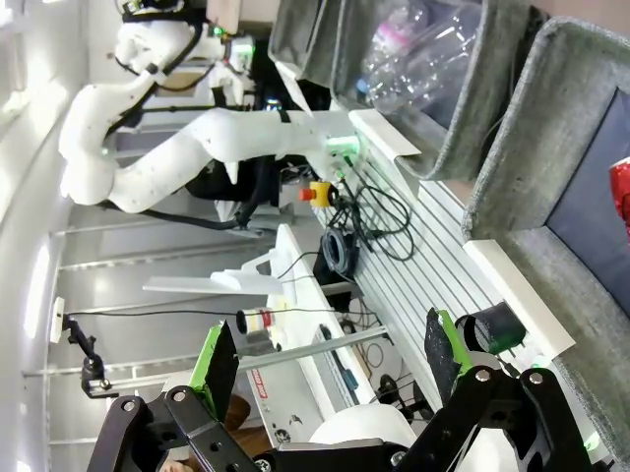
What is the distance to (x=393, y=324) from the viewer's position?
763 mm

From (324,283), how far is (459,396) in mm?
906

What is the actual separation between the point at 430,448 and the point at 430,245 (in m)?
0.57

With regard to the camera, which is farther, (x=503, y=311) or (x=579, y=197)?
(x=503, y=311)

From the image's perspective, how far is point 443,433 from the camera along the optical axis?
2.97 inches

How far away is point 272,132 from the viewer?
2.535 ft

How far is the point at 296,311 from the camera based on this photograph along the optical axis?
1065 millimetres

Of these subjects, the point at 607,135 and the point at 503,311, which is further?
the point at 503,311

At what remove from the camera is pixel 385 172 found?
2.369ft

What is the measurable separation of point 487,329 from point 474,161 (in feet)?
0.73

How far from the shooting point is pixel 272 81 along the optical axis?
1.67 metres

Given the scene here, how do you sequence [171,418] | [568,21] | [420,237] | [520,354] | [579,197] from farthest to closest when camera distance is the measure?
1. [420,237]
2. [520,354]
3. [579,197]
4. [568,21]
5. [171,418]

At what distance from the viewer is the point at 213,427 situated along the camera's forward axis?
0.09 metres

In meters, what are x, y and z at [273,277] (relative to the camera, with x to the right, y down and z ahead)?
(-0.109, 0.095, 1.088)

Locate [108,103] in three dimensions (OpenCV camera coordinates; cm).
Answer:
(-38.7, -27.6, 58.2)

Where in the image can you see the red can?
[622,188]

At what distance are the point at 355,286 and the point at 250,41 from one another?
127.7cm

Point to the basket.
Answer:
[551,129]

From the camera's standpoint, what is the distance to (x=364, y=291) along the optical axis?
2.912ft
